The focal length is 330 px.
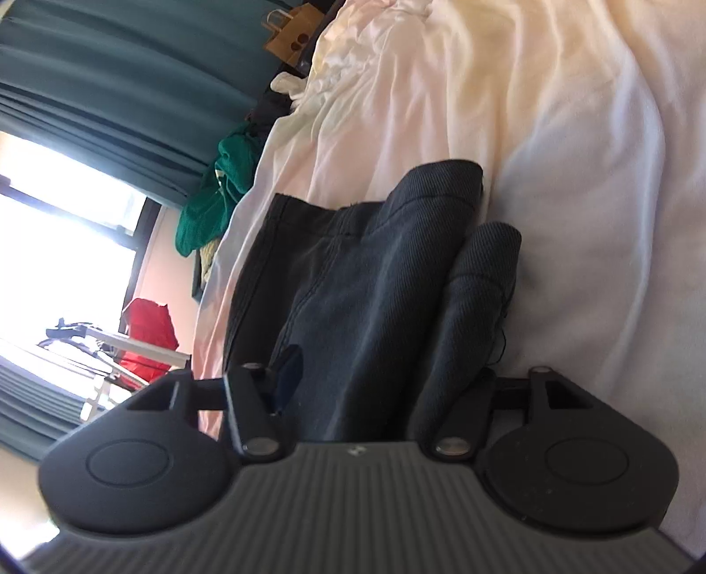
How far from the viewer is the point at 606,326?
9.1 centimetres

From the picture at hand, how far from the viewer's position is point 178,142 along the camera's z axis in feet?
4.195

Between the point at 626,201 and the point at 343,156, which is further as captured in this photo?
the point at 343,156

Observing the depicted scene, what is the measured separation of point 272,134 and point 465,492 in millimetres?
492

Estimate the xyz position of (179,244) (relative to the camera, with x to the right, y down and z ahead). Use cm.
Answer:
(-79.5, -13.4, 129.9)

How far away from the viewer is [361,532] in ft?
0.123

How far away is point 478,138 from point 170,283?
1720 mm

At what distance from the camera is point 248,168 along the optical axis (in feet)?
3.589

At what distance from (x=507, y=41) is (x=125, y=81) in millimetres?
1686

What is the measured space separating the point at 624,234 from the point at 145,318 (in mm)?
1414

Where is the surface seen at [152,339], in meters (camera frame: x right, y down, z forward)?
(-0.834, 0.258, 1.119)

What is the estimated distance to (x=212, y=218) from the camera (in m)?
1.269

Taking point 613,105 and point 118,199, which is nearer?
point 613,105

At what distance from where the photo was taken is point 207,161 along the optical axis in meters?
1.368

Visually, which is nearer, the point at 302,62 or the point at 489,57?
the point at 489,57

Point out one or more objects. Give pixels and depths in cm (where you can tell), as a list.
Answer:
- trouser legs (375,282)
- white bed sheet (573,176): 12.0 cm

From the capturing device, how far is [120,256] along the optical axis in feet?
4.759

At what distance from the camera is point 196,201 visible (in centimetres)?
129.5
